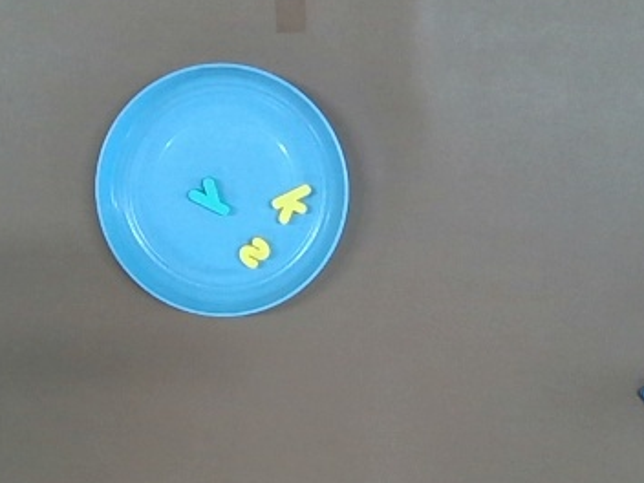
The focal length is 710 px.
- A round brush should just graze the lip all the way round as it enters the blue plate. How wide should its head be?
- 187 millimetres
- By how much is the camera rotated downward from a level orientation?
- 81 deg
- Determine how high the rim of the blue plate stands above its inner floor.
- 17 millimetres
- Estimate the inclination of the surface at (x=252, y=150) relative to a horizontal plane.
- 1 deg
